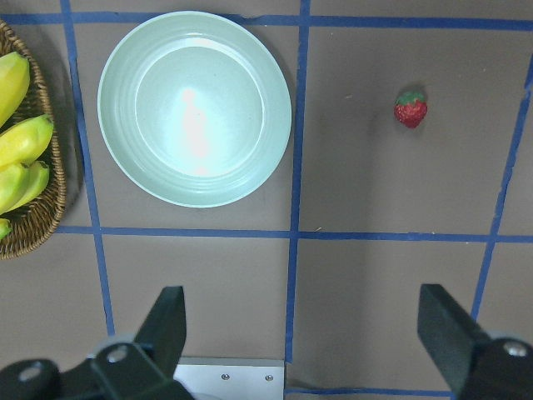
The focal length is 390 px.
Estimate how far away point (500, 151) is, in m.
0.433
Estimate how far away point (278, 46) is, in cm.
39.7
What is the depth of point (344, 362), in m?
0.541
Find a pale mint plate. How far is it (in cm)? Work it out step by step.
Pixel: (195, 116)
Endpoints: (97, 109), (291, 109)
Span in pixels = 291 - 97 = 194 px
Real span ≈ 19.7 cm
Depth = focal length × real span / span in pixels = 390 × 19.7 / 194 = 39.6 cm
